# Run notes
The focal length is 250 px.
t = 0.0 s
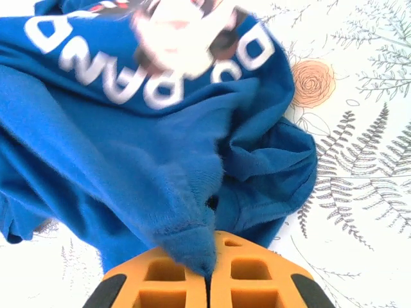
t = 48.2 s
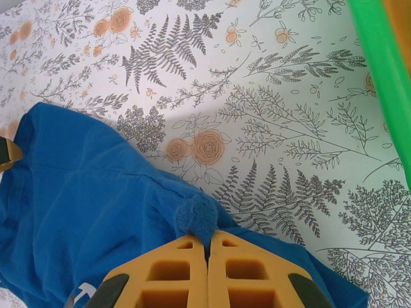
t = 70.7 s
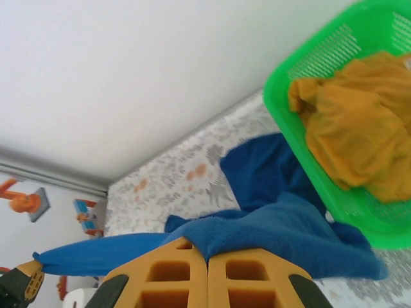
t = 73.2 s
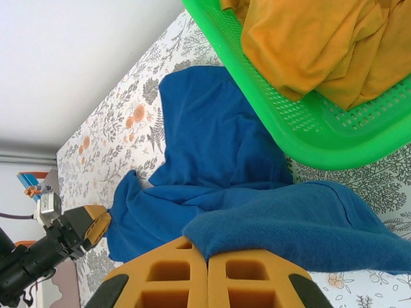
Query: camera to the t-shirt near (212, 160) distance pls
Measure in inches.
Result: About 15.6 in
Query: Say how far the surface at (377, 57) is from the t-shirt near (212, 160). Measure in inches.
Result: About 9.6 in
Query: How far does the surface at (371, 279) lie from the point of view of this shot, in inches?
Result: About 10.4 in
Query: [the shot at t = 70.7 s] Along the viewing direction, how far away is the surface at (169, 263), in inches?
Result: About 2.8 in
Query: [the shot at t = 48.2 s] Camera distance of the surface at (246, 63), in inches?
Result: About 10.8 in
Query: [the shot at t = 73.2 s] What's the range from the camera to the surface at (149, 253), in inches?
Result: About 2.9 in
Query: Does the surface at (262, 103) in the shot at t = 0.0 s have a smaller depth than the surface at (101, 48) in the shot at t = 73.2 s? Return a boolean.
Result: True
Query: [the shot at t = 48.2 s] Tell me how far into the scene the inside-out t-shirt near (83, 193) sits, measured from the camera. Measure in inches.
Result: About 12.8 in
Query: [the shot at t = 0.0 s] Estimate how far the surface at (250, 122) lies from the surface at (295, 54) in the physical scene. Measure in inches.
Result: About 3.1 in
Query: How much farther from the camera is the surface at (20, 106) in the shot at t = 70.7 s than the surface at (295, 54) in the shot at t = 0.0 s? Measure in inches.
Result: 18.4 in
